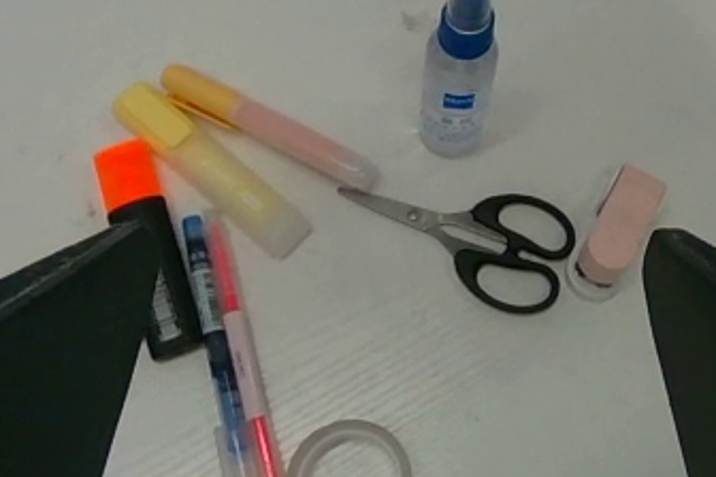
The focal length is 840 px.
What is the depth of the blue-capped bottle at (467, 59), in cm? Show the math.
Physical span ≈ 3.0 cm
Edges: (426, 55), (496, 63)
Apparent span = √((496 − 426)² + (63 − 55)²) = 70 px
Distance = focal length × physical span / apparent span = 840 × 3.0 / 70 = 36.0 cm
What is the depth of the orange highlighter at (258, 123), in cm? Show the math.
Physical span ≈ 12.0 cm
Edges: (161, 75), (375, 182)
Apparent span = √((375 − 161)² + (182 − 75)²) = 239 px
Distance = focal length × physical span / apparent span = 840 × 12.0 / 239 = 42.2 cm
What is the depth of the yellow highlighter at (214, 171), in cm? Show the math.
Physical span ≈ 11.3 cm
Edges: (126, 92), (296, 244)
Apparent span = √((296 − 126)² + (244 − 92)²) = 228 px
Distance = focal length × physical span / apparent span = 840 × 11.3 / 228 = 41.6 cm
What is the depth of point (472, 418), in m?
0.369
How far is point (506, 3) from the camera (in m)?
0.465
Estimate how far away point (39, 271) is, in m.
0.116
